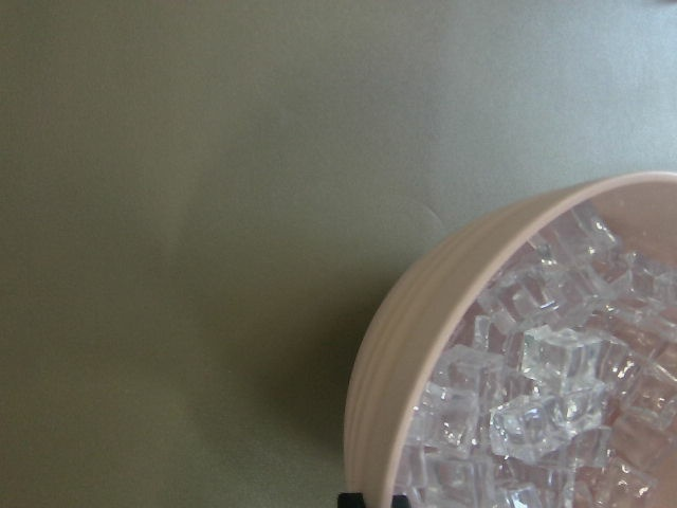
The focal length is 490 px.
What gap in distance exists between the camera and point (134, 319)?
0.625 ft

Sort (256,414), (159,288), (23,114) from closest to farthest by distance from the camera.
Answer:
(23,114) → (159,288) → (256,414)

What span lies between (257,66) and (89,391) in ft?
0.47

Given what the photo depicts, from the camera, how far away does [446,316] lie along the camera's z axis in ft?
0.46

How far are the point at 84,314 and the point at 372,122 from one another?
0.15 meters

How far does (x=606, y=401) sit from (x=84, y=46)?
0.27 meters

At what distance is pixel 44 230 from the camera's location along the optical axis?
174 millimetres

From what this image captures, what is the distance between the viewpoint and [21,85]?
6.56 inches

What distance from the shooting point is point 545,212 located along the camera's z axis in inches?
6.32

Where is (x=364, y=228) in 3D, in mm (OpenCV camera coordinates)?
(12, -14, 234)

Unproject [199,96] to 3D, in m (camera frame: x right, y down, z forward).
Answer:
(-0.055, -0.063, 0.194)

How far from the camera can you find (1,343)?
0.560ft

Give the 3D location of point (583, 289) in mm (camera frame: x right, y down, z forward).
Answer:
(109, 15, 220)

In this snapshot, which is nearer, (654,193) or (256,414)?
(654,193)

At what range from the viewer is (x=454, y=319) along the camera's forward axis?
0.453 feet

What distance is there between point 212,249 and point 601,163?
248 millimetres

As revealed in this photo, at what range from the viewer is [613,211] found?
0.20 meters

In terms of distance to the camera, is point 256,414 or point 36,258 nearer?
point 36,258

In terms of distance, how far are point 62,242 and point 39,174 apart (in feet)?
0.08

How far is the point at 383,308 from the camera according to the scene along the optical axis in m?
0.18

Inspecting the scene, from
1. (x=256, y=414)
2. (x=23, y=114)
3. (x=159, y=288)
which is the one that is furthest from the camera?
(x=256, y=414)
